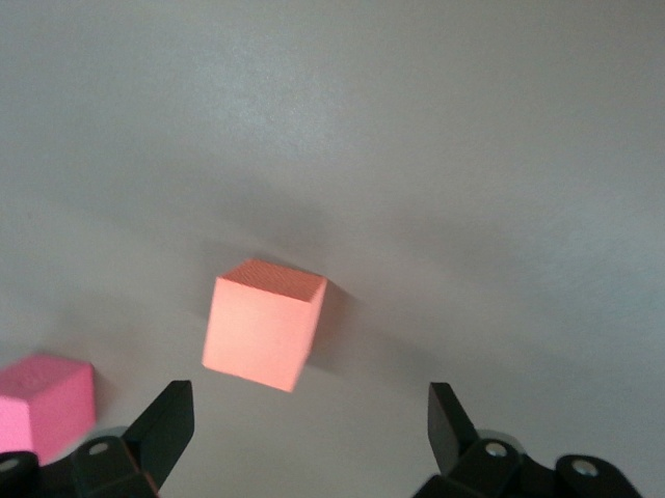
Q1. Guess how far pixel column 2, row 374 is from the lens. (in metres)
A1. 0.324 m.

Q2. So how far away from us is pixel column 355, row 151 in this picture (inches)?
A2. 10.9 in.

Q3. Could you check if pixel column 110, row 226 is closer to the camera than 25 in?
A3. Yes.

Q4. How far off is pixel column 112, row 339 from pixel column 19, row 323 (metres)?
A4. 0.090 m.

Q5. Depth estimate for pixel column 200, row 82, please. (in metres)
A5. 0.284 m.

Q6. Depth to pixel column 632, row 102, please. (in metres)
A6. 0.246 m.

